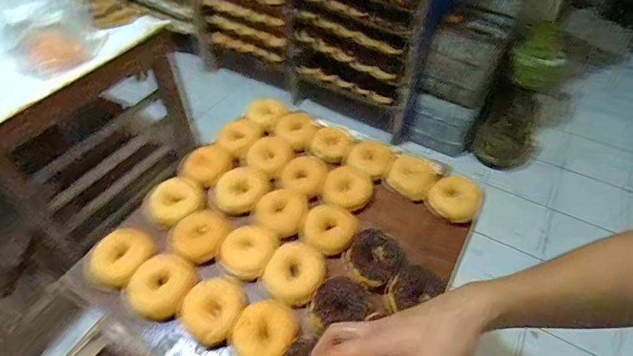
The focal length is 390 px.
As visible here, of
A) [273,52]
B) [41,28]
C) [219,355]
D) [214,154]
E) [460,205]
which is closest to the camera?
[219,355]

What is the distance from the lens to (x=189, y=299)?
0.618m

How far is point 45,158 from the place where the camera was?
1316mm

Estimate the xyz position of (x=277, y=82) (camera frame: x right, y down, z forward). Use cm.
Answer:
(-25.8, -63.0, 254.2)

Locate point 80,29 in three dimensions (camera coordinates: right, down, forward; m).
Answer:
(-0.717, -0.450, 1.174)

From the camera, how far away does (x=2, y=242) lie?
1254 mm

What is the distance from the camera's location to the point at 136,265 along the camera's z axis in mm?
665

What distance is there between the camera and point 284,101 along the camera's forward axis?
2760 millimetres

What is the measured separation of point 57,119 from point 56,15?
33.7 centimetres

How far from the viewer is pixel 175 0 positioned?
99.99 inches

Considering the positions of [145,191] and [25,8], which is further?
[145,191]

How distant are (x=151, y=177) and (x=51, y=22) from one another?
664 mm

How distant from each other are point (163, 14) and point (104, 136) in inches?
58.20

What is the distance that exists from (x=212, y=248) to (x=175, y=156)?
1.109m

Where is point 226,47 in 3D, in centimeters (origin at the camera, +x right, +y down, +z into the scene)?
(-56.6, -82.4, 243.5)

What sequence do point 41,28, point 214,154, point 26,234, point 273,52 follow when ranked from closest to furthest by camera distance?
point 214,154 < point 41,28 < point 26,234 < point 273,52

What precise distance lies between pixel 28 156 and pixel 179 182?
2.844ft

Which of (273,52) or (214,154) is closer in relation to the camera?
(214,154)

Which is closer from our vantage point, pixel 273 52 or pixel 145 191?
pixel 145 191

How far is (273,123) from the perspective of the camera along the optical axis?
906mm

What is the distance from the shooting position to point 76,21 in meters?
1.175

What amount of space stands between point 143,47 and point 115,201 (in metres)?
0.615

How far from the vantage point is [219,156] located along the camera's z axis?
83.3 cm
